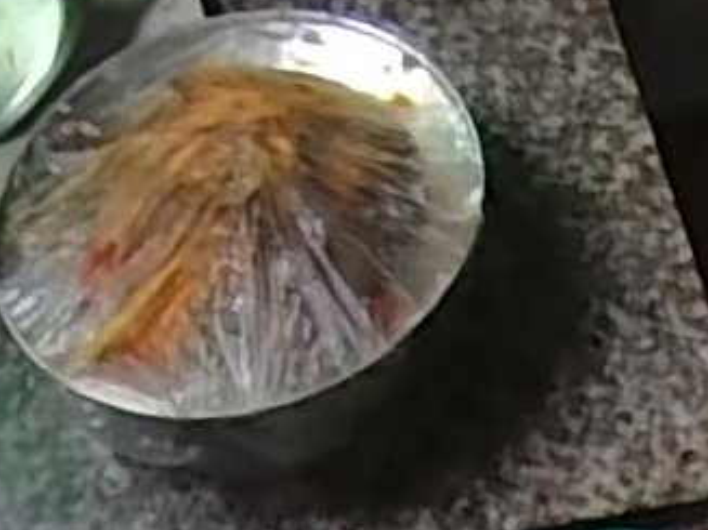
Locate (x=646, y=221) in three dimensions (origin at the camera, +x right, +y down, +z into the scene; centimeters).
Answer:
(12.5, -1.8, 60.7)

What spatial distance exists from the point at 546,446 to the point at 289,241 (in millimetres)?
129

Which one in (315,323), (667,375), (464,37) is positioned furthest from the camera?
(464,37)

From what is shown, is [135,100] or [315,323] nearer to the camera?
[315,323]

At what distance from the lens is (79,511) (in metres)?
0.565

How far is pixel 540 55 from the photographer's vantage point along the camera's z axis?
67.8cm

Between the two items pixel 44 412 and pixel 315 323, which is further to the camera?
pixel 44 412

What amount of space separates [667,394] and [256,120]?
0.191 m

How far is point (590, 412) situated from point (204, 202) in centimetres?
16.9

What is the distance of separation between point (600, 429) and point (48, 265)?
0.719 ft

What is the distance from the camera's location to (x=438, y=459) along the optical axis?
0.554 meters

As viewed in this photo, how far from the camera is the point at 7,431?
0.591 metres

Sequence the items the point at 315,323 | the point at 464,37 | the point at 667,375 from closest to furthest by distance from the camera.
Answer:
the point at 315,323 → the point at 667,375 → the point at 464,37

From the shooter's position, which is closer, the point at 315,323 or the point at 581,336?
the point at 315,323

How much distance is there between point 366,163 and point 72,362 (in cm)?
12.9

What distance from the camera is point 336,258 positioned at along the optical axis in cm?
51.4

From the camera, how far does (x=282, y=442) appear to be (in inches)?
20.53

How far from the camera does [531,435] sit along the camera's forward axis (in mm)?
553

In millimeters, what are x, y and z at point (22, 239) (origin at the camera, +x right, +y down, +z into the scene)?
(-129, -10, 567)

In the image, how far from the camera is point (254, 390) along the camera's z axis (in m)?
0.504

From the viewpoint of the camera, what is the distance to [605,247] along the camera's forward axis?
60.2 centimetres

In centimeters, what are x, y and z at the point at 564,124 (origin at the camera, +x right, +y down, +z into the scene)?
(9.6, -6.4, 64.9)

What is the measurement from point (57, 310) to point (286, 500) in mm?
113
